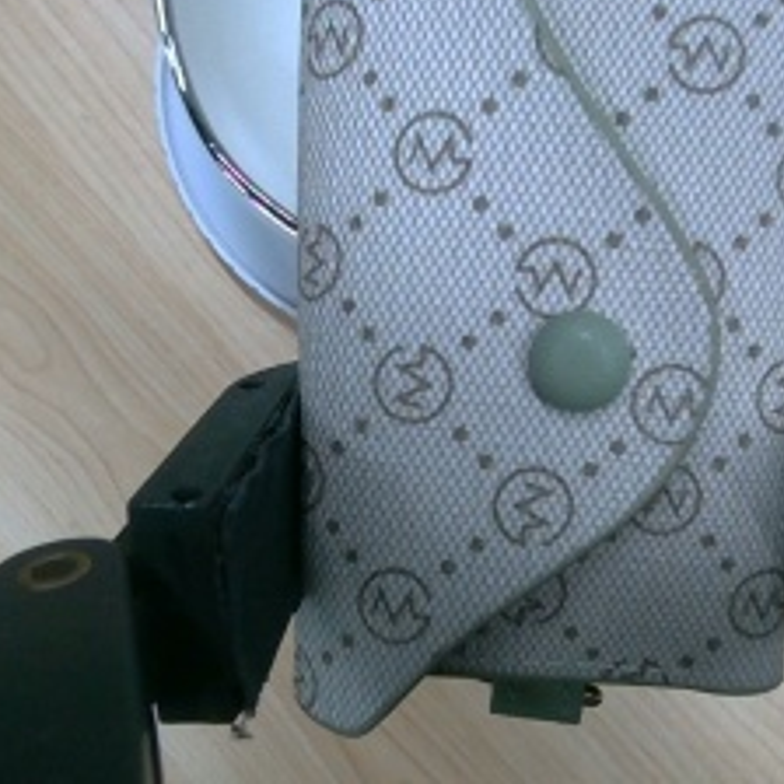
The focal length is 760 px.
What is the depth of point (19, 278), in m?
0.23
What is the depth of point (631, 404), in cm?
7.9
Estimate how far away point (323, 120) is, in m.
0.08
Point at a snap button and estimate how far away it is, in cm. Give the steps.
Location: (582, 365)
Endpoints: (526, 362), (631, 362)
Span in the image = 631 - 526 = 105 px
Real span ~ 1.1 cm
Depth = focal length * real span / span in the image = 760 * 1.1 / 105 = 8.0 cm
